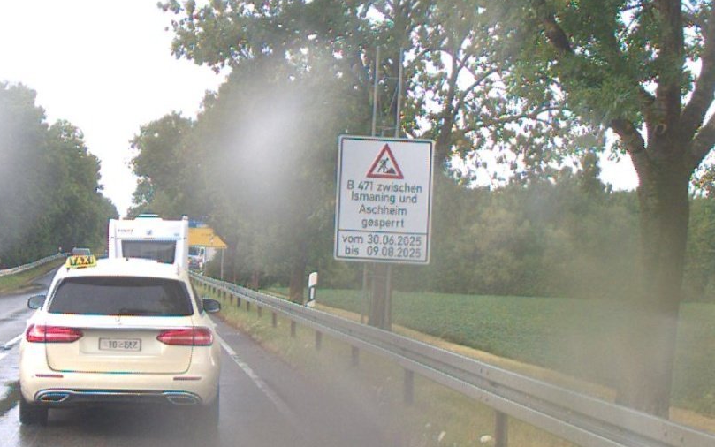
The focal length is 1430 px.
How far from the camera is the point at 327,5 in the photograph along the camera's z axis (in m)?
34.5

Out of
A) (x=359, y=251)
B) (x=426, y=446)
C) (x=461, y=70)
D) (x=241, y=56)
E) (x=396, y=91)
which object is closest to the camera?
(x=426, y=446)

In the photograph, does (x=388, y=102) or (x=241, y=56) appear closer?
(x=388, y=102)

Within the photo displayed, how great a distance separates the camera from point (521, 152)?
3595 centimetres

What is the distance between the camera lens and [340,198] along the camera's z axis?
30163mm

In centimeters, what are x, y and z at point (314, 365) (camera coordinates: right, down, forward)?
(-58, 182, 1924)

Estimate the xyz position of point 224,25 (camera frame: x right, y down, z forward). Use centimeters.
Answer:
(-326, -466, 3510)

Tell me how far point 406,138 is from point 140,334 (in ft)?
81.3

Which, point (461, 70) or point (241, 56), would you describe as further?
point (241, 56)

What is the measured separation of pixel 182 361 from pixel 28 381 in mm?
1329

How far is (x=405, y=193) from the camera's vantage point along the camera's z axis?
30.3 meters

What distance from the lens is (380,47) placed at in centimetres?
3312

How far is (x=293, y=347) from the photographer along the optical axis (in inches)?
911

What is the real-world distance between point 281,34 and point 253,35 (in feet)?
6.86

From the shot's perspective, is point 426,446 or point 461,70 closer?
point 426,446

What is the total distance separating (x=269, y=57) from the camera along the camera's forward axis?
34540mm

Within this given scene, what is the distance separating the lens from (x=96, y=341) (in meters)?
12.0

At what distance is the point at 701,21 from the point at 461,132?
15656 millimetres

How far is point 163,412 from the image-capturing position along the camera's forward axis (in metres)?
12.0

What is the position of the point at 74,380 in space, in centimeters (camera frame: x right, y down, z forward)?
(-238, 126, 1185)

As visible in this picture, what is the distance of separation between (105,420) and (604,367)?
30.0 meters

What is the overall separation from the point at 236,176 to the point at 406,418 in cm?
3998

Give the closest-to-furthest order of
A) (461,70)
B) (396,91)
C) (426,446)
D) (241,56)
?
(426,446)
(461,70)
(396,91)
(241,56)
